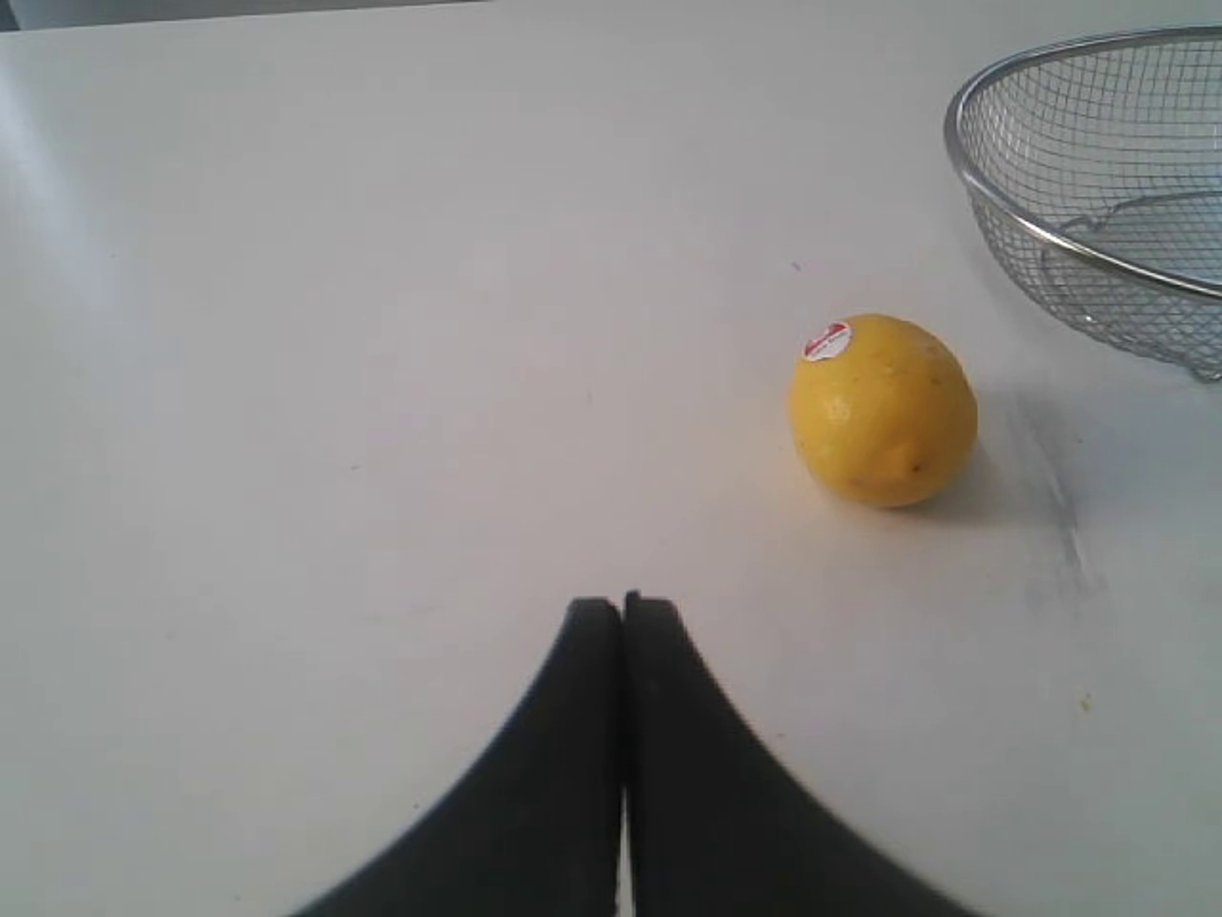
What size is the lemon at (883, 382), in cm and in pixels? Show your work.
Real size ≈ 5.8 cm
Endpoints: (883, 316), (883, 505)
Size in pixels = 505 - 316 = 189 px
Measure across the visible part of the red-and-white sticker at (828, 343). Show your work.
Real size ≈ 1.6 cm
Endpoints: (808, 360), (850, 326)
Size in pixels = sqrt((850 - 808)^2 + (360 - 326)^2) = 54 px
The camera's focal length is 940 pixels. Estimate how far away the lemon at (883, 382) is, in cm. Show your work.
Distance from the camera = focal length * real size / size in pixels = 940 * 5.8 / 189 = 28.8 cm
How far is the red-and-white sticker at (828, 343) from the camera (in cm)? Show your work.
Distance from the camera = focal length * real size / size in pixels = 940 * 1.6 / 54 = 27.9 cm
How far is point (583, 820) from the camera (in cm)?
7.1
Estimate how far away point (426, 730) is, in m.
0.243
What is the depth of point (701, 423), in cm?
33.1
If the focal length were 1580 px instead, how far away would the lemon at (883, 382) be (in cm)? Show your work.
Distance from the camera = focal length * real size / size in pixels = 1580 * 5.8 / 189 = 48.5 cm
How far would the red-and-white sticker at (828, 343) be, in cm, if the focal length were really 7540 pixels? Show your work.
Distance from the camera = focal length * real size / size in pixels = 7540 * 1.6 / 54 = 223.4 cm
